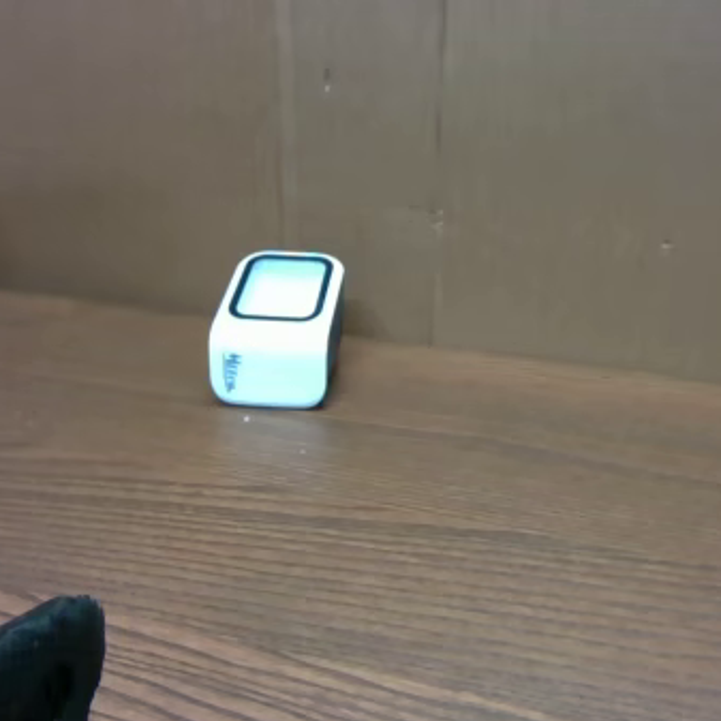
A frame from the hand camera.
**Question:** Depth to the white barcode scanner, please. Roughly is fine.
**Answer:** Around 53 cm

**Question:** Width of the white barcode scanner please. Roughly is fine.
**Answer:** Around 9 cm

